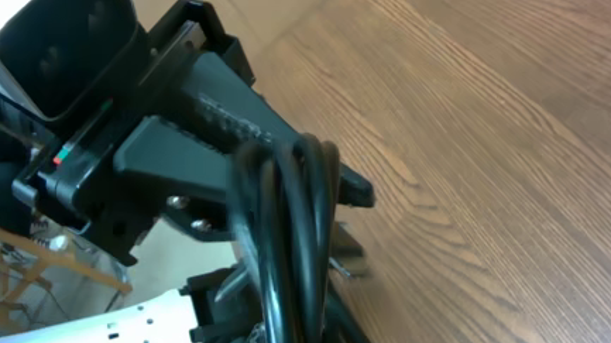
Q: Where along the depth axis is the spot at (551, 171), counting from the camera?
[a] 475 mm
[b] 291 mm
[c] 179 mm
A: [a] 475 mm
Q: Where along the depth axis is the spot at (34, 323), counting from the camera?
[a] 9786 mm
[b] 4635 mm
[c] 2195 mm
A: [c] 2195 mm
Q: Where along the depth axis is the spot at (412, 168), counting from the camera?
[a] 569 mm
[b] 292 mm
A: [a] 569 mm
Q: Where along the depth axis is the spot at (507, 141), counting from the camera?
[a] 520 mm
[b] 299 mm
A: [a] 520 mm
